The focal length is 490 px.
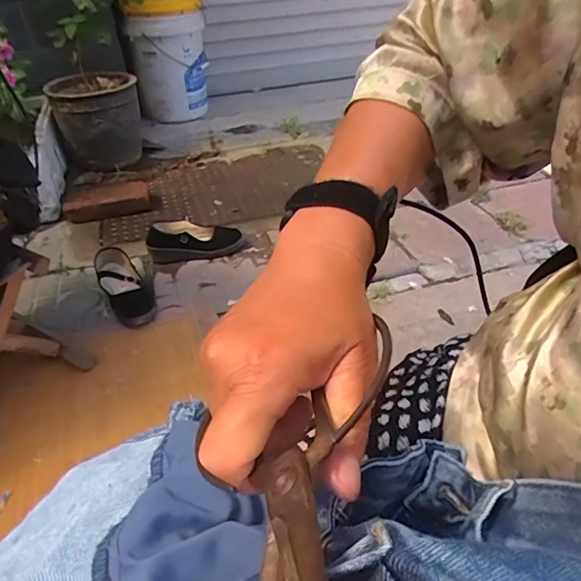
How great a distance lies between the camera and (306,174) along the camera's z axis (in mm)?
1681

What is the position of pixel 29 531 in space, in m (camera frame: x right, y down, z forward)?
(-0.189, 0.174, 0.351)

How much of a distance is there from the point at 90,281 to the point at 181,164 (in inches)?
27.82

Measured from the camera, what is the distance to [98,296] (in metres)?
1.087

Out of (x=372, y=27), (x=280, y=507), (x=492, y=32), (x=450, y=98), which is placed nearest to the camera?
(x=280, y=507)

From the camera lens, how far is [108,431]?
2.717 feet

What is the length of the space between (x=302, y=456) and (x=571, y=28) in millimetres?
231

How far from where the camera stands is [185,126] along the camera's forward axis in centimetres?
190.5

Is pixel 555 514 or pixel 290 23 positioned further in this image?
pixel 290 23

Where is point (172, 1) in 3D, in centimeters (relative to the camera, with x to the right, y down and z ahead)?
(-41.7, -102.4, 172.2)

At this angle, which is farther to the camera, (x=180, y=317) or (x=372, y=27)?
(x=372, y=27)

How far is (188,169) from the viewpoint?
1667 millimetres

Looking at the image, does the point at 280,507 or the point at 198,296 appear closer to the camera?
the point at 280,507

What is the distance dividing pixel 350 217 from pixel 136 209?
1266 mm

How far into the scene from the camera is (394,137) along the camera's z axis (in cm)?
29.0

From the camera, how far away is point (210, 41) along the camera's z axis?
1.939m

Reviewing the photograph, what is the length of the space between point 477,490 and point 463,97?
23.8cm

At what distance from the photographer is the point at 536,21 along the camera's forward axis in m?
0.240

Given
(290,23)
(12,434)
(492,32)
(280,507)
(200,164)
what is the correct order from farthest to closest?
(290,23)
(200,164)
(12,434)
(492,32)
(280,507)

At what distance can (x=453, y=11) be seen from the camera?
282 millimetres

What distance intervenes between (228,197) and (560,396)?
4.414 ft

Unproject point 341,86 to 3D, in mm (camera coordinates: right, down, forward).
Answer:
(250, -994, 2372)

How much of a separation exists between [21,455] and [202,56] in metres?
1.573
